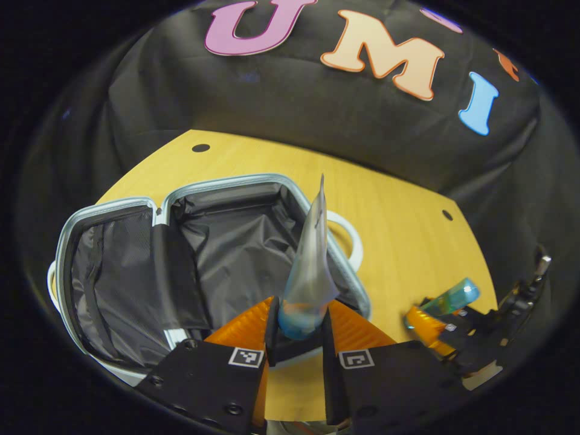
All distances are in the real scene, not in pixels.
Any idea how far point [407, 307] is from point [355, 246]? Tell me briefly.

They're about 16.9 cm apart.

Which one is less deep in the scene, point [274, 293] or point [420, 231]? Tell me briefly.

Point [274, 293], I think.

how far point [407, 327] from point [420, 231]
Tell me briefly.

Estimated: 29.2 cm.

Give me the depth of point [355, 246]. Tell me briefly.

Somewhere near 29.4 cm.

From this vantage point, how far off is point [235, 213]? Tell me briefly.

About 33.8 cm.

